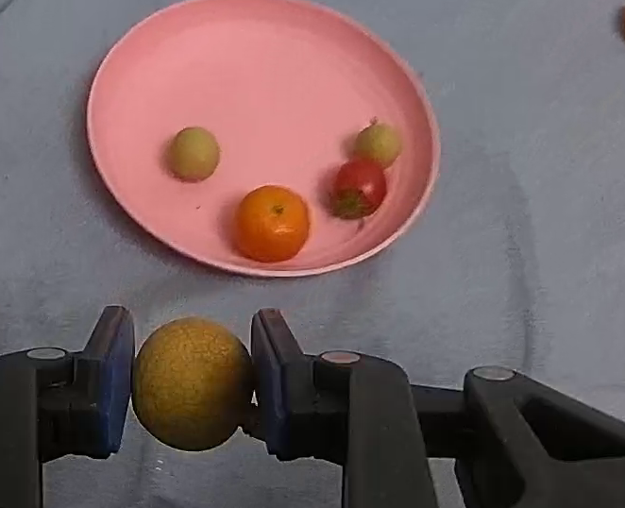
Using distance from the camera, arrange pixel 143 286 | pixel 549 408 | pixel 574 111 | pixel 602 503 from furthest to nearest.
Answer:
1. pixel 574 111
2. pixel 143 286
3. pixel 549 408
4. pixel 602 503

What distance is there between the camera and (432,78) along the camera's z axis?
0.462 metres

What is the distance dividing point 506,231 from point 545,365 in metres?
0.085

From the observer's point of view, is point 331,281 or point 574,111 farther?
point 574,111

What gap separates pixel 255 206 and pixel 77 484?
0.531 ft

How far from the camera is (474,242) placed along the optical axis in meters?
0.402

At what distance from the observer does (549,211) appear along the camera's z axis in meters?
0.423

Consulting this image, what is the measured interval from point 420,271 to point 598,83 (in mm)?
231

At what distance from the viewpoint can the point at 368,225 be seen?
0.387 metres

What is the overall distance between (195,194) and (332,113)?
10.1cm

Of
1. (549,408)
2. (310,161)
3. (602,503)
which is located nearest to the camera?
(602,503)

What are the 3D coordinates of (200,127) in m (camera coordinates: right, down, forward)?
(-0.061, -0.069, 0.377)

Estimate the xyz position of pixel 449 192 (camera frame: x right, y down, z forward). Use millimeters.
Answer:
(83, -35, 416)

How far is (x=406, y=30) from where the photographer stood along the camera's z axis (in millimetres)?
479

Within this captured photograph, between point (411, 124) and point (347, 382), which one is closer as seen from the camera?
point (347, 382)

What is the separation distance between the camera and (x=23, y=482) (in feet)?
0.226

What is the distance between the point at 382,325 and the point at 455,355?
43 mm

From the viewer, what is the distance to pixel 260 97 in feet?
1.363

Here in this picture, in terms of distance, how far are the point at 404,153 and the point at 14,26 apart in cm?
25.8

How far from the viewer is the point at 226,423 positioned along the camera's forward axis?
13.1cm

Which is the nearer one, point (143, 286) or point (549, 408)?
point (549, 408)

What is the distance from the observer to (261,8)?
43.4cm

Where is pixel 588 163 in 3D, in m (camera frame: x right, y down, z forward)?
(0.189, -0.055, 0.450)
